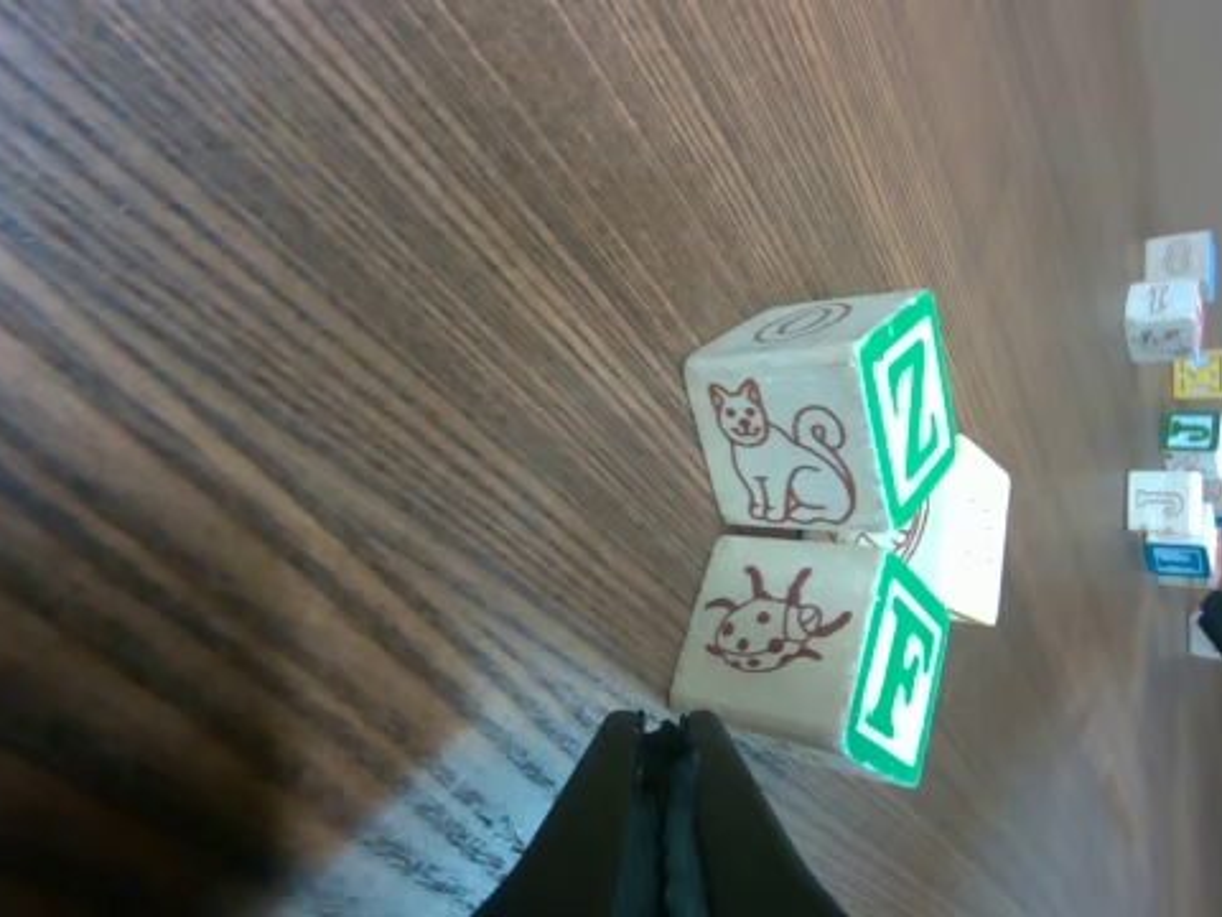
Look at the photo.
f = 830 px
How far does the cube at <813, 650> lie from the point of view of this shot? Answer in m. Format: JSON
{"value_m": 0.113}
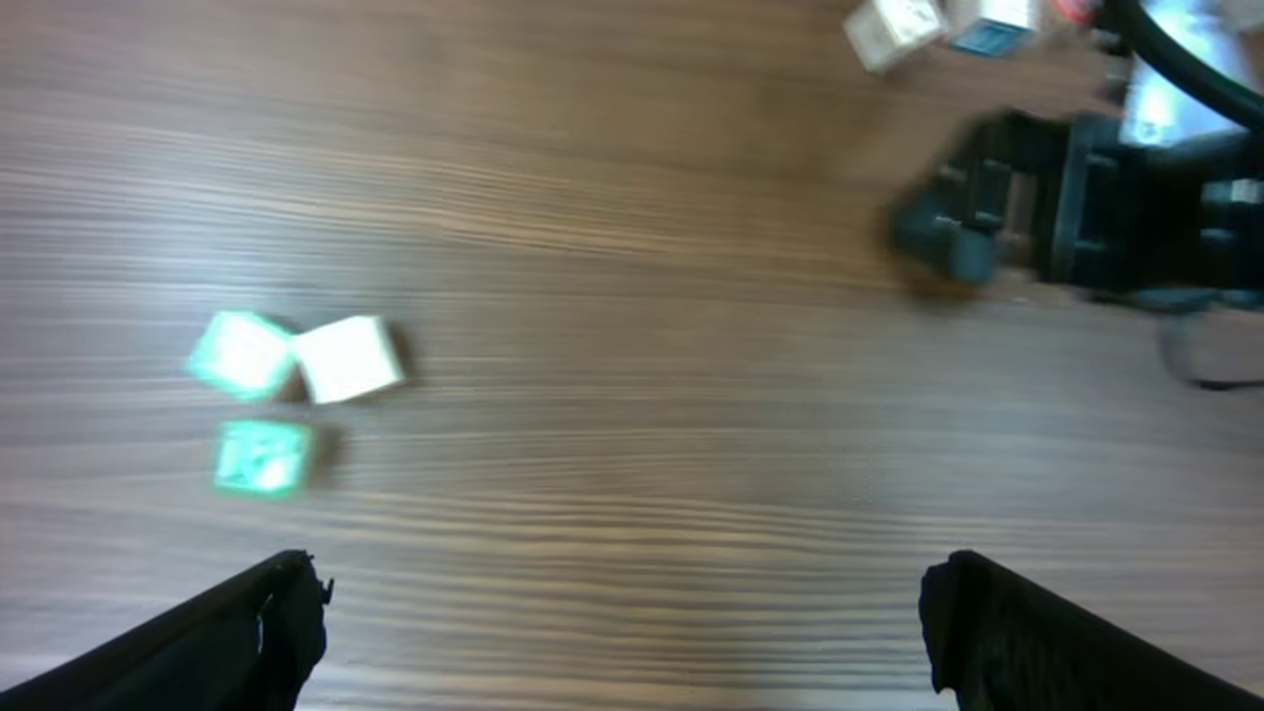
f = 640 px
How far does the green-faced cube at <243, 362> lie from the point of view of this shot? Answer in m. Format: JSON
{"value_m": 0.257}
